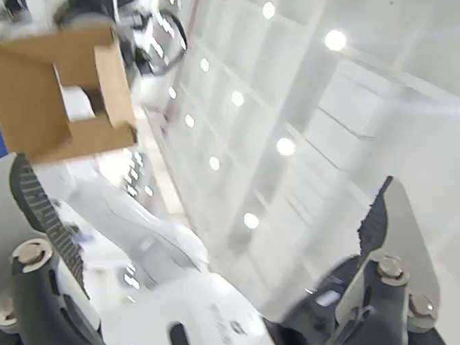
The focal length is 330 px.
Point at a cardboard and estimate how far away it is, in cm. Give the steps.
Pixel: (24, 71)
Opposite edges: (46, 34), (70, 158)
Span in the image = √((70 - 46)² + (158 - 34)²) = 126 px
True span ≈ 7.8 cm
Distance = focal length × true span / span in the image = 330 × 7.8 / 126 = 20.4 cm
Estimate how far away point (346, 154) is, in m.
5.517
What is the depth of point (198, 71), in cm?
842.1
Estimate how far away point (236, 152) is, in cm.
735.3
